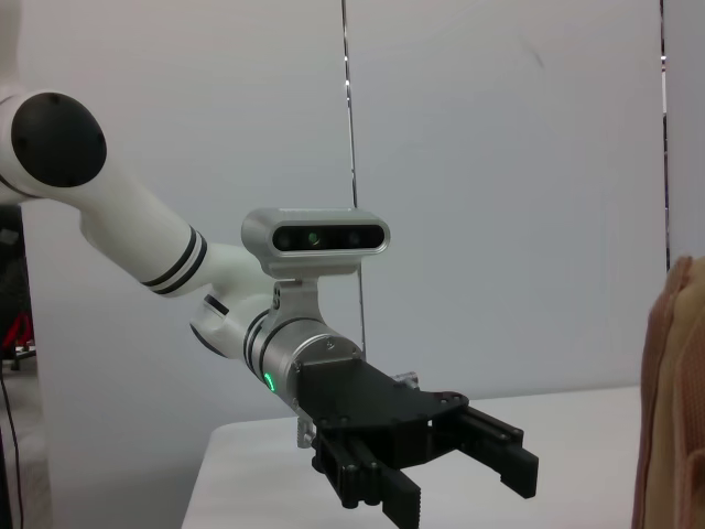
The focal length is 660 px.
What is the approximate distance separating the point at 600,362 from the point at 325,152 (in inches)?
17.52

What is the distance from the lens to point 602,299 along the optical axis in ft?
2.83

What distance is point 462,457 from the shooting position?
66.0 centimetres

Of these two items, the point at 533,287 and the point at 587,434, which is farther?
the point at 533,287

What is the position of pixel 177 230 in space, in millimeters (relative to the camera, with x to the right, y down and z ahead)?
(-138, -27, 506)

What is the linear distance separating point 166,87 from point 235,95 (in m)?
0.08

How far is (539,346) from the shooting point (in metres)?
0.86

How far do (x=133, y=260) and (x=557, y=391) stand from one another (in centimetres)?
59.0

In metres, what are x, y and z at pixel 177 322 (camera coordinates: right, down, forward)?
(-0.218, 0.068, 0.801)

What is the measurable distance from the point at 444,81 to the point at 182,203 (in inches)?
13.72

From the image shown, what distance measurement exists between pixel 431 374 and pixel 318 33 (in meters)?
0.44

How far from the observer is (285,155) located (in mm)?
801

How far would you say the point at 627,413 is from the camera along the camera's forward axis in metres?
0.76

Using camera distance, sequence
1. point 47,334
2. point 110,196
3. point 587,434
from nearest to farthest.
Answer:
point 110,196 < point 587,434 < point 47,334

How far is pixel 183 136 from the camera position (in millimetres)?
787

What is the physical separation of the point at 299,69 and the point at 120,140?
0.22 m

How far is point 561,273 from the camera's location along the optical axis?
2.797 feet

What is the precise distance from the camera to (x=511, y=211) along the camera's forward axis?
0.84m

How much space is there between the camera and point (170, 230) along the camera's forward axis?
1.639 feet

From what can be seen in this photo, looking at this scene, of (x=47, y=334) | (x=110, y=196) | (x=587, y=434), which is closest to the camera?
(x=110, y=196)

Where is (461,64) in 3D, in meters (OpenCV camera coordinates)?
(0.123, -0.245, 0.816)

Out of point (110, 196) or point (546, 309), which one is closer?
point (110, 196)
